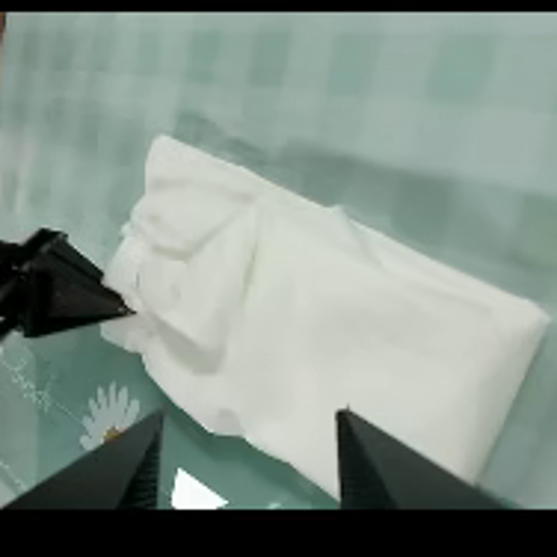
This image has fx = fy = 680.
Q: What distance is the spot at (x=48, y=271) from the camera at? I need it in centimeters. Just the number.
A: 46.8
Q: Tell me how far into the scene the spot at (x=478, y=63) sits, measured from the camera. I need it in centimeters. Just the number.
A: 37.0
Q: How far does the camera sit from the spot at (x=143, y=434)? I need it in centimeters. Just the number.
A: 17.1
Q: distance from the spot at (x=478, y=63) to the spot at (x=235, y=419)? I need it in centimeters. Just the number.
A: 27.1
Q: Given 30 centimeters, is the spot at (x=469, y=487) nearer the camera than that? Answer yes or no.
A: yes
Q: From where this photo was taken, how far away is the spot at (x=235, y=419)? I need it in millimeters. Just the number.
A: 470
